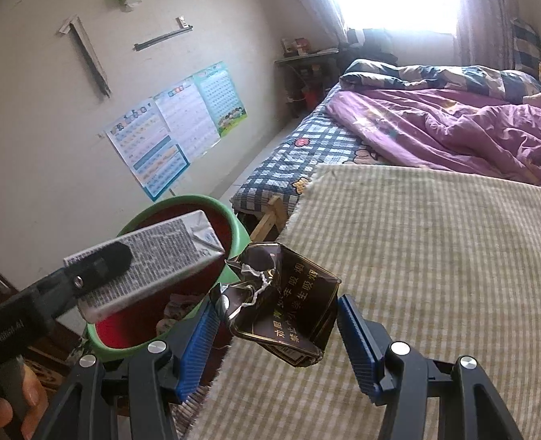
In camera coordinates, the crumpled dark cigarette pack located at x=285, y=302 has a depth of 107 millimeters.
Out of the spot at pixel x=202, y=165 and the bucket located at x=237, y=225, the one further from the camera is the spot at pixel x=202, y=165.
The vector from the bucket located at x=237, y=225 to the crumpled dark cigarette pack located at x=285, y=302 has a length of 174 millimeters.
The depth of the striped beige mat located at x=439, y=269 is 210 millimeters.
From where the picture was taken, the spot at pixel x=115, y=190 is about 1249 millimeters away.
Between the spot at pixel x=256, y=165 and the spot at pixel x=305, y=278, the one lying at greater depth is the spot at pixel x=256, y=165.
